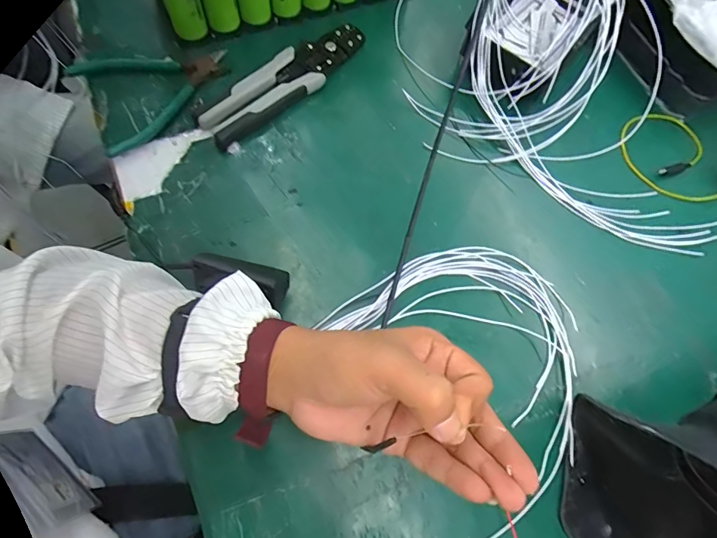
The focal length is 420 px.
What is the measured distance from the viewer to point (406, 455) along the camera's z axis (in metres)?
0.247

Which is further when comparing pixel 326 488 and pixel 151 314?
pixel 326 488

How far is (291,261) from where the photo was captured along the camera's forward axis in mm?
368

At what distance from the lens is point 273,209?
384 mm

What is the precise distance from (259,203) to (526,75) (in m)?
0.288

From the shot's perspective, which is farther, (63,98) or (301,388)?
(63,98)

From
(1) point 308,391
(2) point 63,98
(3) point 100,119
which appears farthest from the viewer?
(2) point 63,98

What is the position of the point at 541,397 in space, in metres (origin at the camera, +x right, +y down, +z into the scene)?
(0.150, 0.106, 0.344)

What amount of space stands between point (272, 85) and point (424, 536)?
41.6 cm

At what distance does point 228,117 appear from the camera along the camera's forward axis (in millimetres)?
398

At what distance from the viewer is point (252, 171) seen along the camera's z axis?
396mm

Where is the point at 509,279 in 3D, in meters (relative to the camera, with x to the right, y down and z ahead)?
(0.135, 0.010, 0.375)

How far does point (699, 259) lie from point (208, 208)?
0.459 m

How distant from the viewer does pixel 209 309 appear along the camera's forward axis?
10.23 inches

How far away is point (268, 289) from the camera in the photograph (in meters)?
0.310

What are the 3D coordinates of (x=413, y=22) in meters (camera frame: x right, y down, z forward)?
(0.071, -0.318, 0.541)

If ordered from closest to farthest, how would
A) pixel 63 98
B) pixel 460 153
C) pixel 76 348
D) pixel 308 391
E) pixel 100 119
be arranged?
pixel 308 391 → pixel 76 348 → pixel 100 119 → pixel 460 153 → pixel 63 98

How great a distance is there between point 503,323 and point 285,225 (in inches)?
8.32

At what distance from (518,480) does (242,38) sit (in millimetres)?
455

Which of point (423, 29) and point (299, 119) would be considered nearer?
point (299, 119)

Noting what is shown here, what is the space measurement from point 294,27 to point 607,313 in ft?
1.393

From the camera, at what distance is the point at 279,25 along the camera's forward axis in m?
0.456

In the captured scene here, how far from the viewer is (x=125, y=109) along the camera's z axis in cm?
38.7
